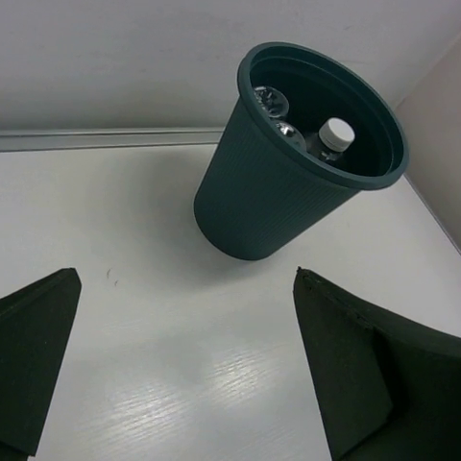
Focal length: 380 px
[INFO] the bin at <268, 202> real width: 20 centimeters.
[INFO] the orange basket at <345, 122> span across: Not in the image.
